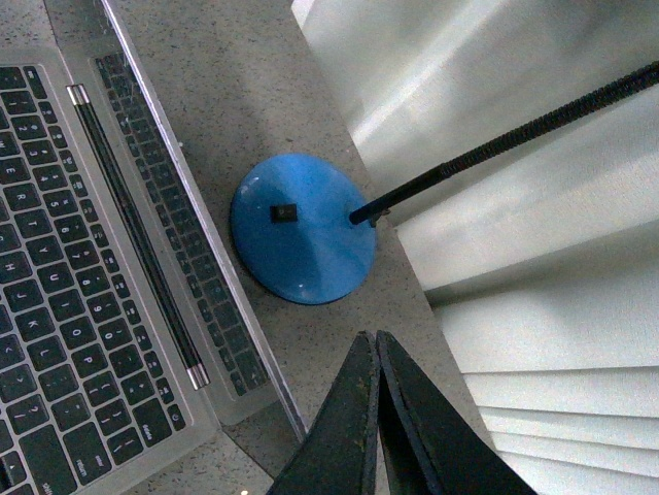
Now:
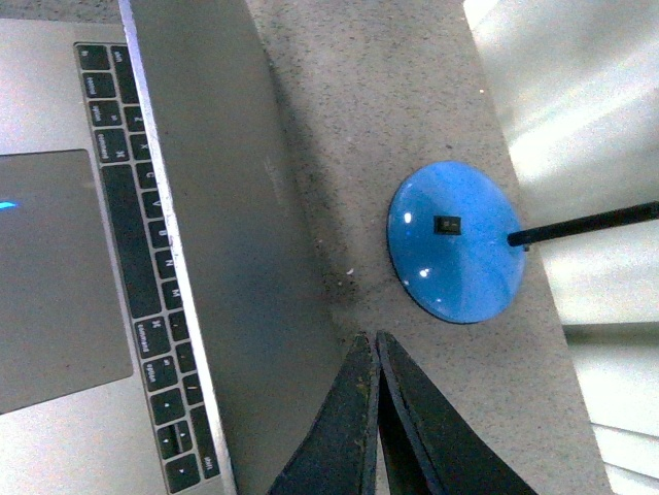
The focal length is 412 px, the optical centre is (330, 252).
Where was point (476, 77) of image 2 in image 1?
[311, 73]
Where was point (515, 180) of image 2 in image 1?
[361, 164]
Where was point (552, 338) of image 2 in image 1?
[415, 303]
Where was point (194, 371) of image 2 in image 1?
[20, 399]
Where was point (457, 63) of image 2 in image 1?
[289, 61]
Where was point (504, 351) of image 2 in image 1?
[367, 323]
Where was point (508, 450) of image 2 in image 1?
hidden
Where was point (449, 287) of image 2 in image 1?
[302, 271]
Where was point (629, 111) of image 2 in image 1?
[428, 88]
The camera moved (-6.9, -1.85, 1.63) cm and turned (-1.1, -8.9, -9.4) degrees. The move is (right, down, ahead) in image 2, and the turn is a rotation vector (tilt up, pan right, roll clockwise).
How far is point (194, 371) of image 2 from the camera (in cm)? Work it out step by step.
Match in image 1: (20, 399)
Lens distortion: small
Without the rotation = (20, 399) rotated by (1.1, 8.9, 9.4) degrees = (95, 334)
Disparity in x = 95 − 194 = -99 px
Pixels from centre = 95 − 330 = -235 px
Depth = (focal length × move right − pixels from centre × move ahead) ÷ disparity = (412 × (-6.9) − (-235) × 1.63) ÷ (-99) = (-2842.8 − (-383.05)) ÷ (-99) = -2459.75 ÷ (-99) = 24.8 cm
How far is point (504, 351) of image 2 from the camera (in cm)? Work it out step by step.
Match in image 1: (367, 323)
Lens distortion: small
Without the rotation = (367, 323) rotated by (1.1, 8.9, 9.4) degrees = (421, 327)
Disparity in x = 421 − 504 = -83 px
Pixels from centre = 421 − 330 = 91 px
Depth = (focal length × move right − pixels from centre × move ahead) ÷ disparity = (412 × (-6.9) − 91 × 1.63) ÷ (-83) = (-2842.8 − 148.33) ÷ (-83) = -2991.13 ÷ (-83) = 36.0 cm
